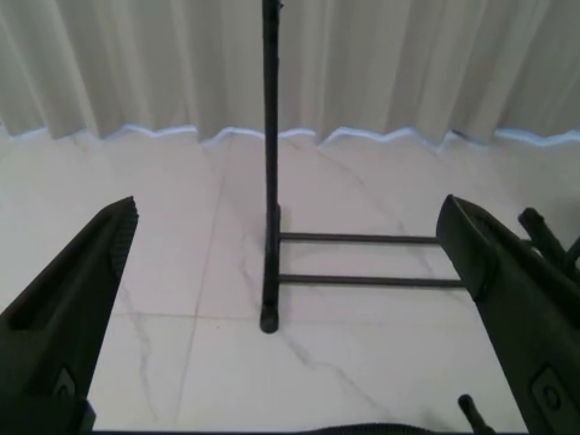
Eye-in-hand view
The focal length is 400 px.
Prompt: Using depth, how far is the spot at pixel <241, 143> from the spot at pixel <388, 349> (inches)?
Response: 34.4 in

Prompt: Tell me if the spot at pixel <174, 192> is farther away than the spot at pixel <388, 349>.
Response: Yes

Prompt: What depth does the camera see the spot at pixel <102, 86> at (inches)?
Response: 51.1 in

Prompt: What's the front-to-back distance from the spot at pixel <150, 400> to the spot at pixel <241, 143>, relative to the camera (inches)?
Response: 26.6 in

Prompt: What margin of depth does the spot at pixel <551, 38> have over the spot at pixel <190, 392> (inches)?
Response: 19.6 in

